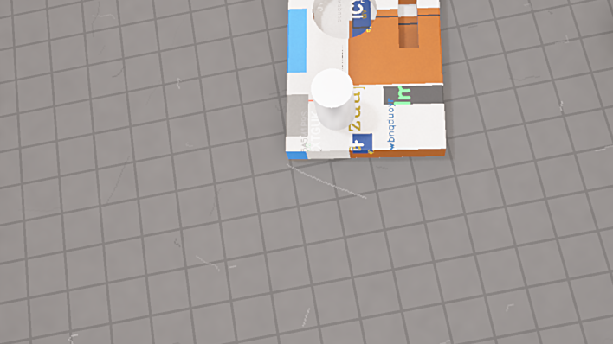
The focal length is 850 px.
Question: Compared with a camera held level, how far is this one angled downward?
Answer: 73°.

